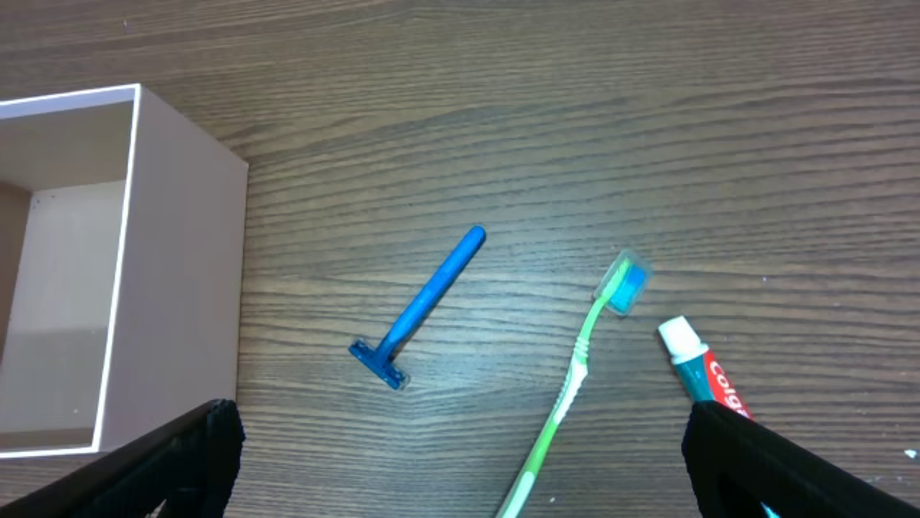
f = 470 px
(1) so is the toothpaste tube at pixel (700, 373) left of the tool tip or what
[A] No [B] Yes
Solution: A
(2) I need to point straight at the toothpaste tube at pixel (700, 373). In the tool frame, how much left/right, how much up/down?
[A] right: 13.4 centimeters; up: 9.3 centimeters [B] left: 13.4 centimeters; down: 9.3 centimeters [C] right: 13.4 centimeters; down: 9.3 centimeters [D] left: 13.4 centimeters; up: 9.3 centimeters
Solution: C
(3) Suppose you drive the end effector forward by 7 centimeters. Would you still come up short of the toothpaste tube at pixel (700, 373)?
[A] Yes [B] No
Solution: A
